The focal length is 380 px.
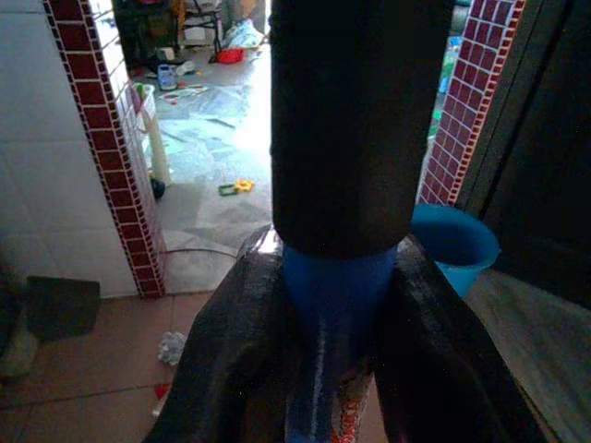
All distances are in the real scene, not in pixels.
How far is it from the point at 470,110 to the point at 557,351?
676 millimetres

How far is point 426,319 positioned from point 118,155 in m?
0.880

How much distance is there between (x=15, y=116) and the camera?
751 millimetres

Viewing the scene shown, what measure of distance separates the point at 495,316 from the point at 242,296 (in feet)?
3.854

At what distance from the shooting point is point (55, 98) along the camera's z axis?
740 millimetres

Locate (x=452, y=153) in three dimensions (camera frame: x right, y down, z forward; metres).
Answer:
(0.459, -0.190, 1.080)

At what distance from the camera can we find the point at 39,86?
0.722 meters

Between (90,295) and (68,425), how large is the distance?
1.065 ft

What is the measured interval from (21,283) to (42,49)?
611 mm

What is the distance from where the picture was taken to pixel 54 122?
2.519ft

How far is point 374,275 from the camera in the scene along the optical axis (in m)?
0.064

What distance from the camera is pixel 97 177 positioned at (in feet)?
2.807

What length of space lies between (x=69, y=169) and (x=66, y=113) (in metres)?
0.133

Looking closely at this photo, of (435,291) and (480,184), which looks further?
(480,184)

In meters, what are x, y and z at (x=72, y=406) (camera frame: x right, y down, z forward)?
(-0.506, 0.427, 0.845)

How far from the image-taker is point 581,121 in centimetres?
90.5

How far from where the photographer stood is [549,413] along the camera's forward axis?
85.4 cm

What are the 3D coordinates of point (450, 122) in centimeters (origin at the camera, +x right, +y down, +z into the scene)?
(45.5, -28.4, 108.9)

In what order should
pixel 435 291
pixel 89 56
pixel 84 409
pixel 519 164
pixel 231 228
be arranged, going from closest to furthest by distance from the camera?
pixel 435 291 → pixel 89 56 → pixel 84 409 → pixel 519 164 → pixel 231 228

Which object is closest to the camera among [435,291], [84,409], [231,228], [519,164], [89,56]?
[435,291]

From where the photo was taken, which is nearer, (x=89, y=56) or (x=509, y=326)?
(x=89, y=56)

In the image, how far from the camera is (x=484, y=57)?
94.5 centimetres
